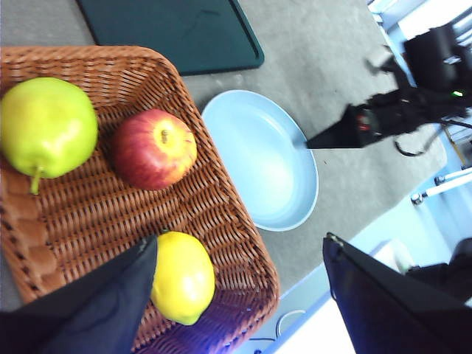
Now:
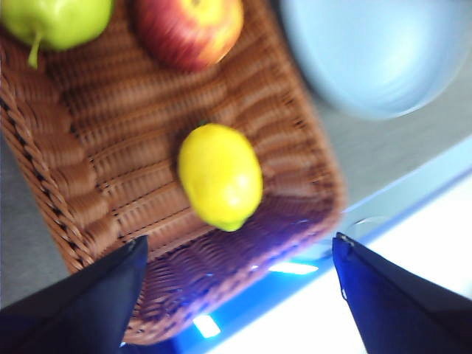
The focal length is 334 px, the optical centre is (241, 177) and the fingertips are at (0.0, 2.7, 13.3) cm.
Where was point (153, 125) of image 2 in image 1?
[117, 234]
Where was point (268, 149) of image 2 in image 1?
[213, 250]
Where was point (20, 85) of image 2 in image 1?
[16, 206]
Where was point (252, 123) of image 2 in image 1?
[199, 229]
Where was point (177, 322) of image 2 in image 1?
out of view
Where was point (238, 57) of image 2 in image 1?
[189, 177]
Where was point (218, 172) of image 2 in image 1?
[181, 271]
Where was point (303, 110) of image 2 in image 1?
[243, 216]
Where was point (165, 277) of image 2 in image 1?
out of view
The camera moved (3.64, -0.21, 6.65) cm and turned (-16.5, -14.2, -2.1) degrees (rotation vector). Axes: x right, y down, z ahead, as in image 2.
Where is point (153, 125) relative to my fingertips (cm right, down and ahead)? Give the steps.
Match in image 1: (117, 234)
Lens distortion: small
Corrected for the turn = (117, 234) rotated by (16.5, 14.2, 2.1) degrees = (206, 133)
Parallax in x = 206 - 153 = 53 px
Pixels from centre = 206 - 241 = -35 px
Depth = (focal length * move right - pixels from centre * move ahead) / parallax = (334 * 3.64 - (-35) * 6.65) / 53 = (1215.76 - (-232.75)) / 53 = 1448.51 / 53 = 27.3 cm
Right of the camera = (x - centre x) * depth / focal length = (153 - 241) * 27.3 / 334 = -7.2 cm
Down from the camera = (y - centre y) * depth / focal length = (125 - 177) * 27.3 / 334 = -4.3 cm
From the fingertips = (right, down, depth) - fingertips = (-7.2, -4.3, 27.3) - (0.0, 2.7, 13.3) = (-7.2, -7.0, 14.0) cm
If I closed now, would that point be between the fingertips? no
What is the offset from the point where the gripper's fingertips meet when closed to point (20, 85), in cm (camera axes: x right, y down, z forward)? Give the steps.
Match in image 1: (16, 206)
Lens distortion: small
Corrected for the turn = (16, 206) rotated by (16.5, 14.2, 2.1) degrees = (119, 105)
Parallax in x = 119 - 20 = 99 px
Pixels from centre = 119 - 241 = -122 px
Depth = (focal length * move right - pixels from centre * move ahead) / parallax = (334 * 3.64 - (-122) * 6.65) / 99 = (1215.76 - (-811.3)) / 99 = 2027.06 / 99 = 20.5 cm
Right of the camera = (x - centre x) * depth / focal length = (20 - 241) * 20.5 / 334 = -13.6 cm
Down from the camera = (y - centre y) * depth / focal length = (85 - 177) * 20.5 / 334 = -5.6 cm
From the fingertips = (right, down, depth) - fingertips = (-13.6, -5.6, 20.5) - (0.0, 2.7, 13.3) = (-13.6, -8.3, 7.2) cm
If I closed now, would that point be between the fingertips? no
